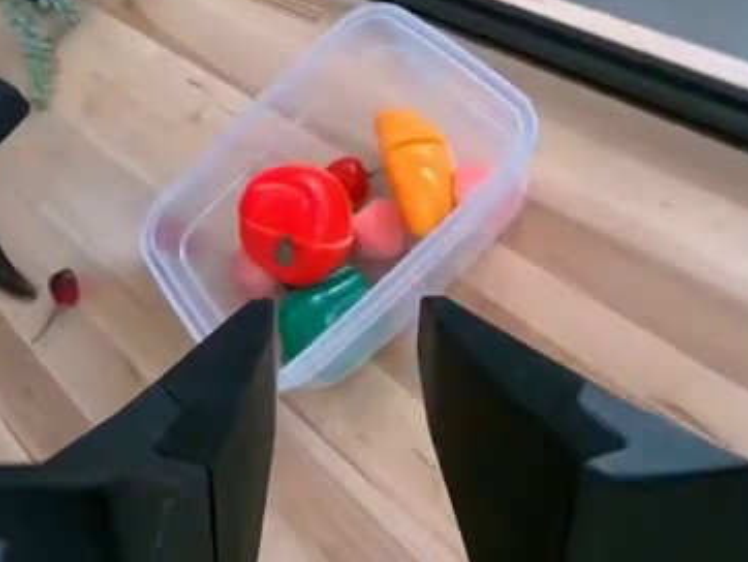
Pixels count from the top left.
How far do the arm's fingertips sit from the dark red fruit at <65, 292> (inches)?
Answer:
About 15 in from the dark red fruit at <65, 292>.
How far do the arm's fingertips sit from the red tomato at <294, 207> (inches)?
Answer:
About 8 in from the red tomato at <294, 207>.
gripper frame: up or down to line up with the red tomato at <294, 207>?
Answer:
In the gripper's own frame, pointing straight at the red tomato at <294, 207> requires the gripper to move down.
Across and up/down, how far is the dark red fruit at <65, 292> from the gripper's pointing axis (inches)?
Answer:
The alignment correction needed for the dark red fruit at <65, 292> in the tool frame is 6 in left and 6 in down.
